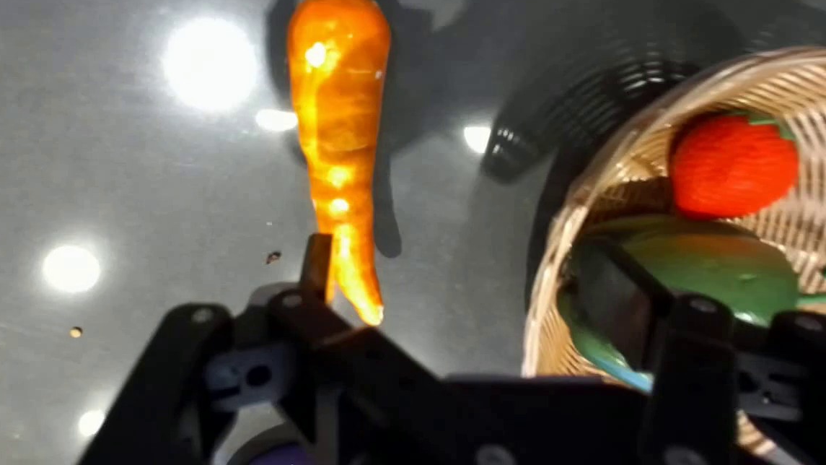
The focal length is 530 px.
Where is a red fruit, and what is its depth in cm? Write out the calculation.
Position in the image: (732, 166)
Edge pixels: (733, 113), (733, 217)
Apparent span = 217 - 113 = 104 px
Actual span: about 4.4 cm
Distance from the camera = focal length * actual span / apparent span = 530 * 4.4 / 104 = 22.4 cm
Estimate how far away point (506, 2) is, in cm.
23.4
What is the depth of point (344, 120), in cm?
20.8
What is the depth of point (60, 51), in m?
0.23
